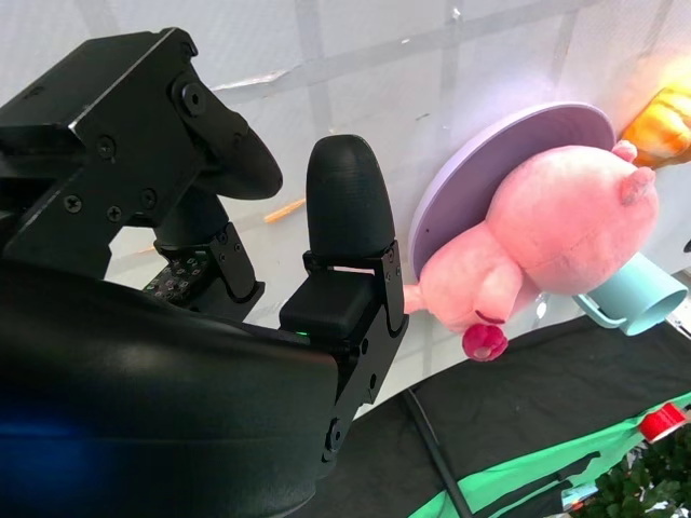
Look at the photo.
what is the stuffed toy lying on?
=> a round plate
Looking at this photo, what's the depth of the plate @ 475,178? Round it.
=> 0.33 m
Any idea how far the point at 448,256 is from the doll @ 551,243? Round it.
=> 0.08 m
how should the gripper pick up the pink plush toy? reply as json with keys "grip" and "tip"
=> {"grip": "gentle squeeze around the body", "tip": "it's soft, so close the fingers slowly and lift it straight up"}
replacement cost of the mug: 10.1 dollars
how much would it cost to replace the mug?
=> 10.1 dollars
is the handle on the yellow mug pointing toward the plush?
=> the mug is light blue, not yellow
